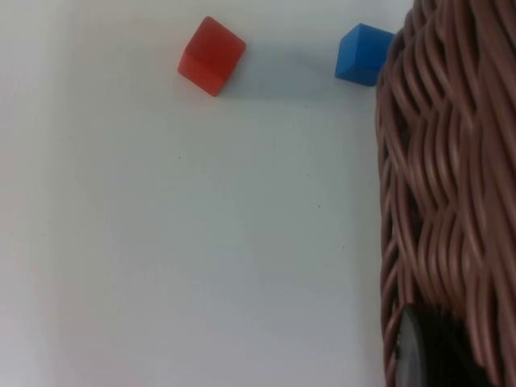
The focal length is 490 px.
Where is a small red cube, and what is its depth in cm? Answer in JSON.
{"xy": [211, 55], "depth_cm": 29.2}
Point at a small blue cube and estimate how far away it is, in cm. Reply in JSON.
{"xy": [364, 53], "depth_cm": 32.7}
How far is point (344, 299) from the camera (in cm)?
32.9
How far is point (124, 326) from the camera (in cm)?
28.1
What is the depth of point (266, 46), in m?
0.338
